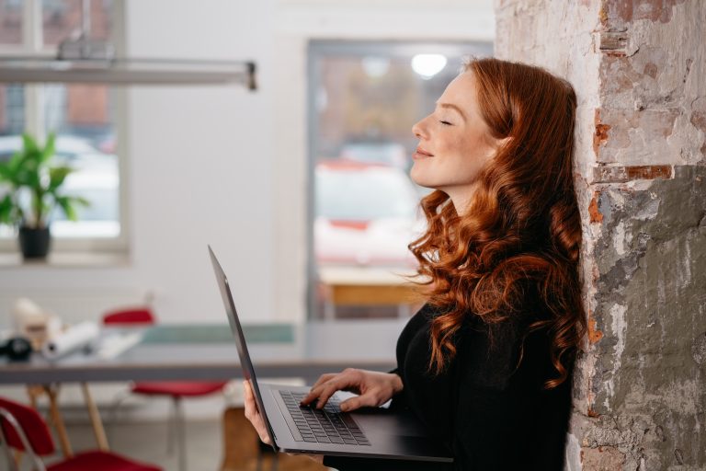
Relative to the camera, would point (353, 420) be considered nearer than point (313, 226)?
Yes

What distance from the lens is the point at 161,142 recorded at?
509 centimetres

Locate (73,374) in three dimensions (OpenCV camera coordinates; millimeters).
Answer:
(-1111, 553, 3311)

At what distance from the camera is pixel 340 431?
146 cm

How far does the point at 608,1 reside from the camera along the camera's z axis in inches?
53.4

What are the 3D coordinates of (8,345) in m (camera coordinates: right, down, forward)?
(-1.41, 0.45, 3.42)

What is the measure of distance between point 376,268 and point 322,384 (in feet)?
14.1

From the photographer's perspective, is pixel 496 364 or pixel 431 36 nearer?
pixel 496 364

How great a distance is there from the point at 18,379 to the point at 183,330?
905 mm

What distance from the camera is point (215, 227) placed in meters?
5.15

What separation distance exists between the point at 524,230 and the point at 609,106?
0.25 metres

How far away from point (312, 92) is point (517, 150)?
4.17m

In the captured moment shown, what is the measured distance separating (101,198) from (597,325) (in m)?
4.58

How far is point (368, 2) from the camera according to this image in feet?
17.4

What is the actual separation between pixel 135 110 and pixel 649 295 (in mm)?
4185

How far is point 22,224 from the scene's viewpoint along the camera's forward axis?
511cm

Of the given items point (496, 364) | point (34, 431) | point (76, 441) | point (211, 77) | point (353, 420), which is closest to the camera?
point (496, 364)

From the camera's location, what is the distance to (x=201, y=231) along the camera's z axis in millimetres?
5141

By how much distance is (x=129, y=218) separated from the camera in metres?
5.36

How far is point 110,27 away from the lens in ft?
17.6

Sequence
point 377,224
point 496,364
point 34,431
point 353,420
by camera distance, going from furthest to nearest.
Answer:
point 377,224 → point 34,431 → point 353,420 → point 496,364

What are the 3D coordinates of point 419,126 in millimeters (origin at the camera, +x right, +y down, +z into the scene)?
(121, -198, 1514)

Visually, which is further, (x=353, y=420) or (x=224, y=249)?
(x=224, y=249)
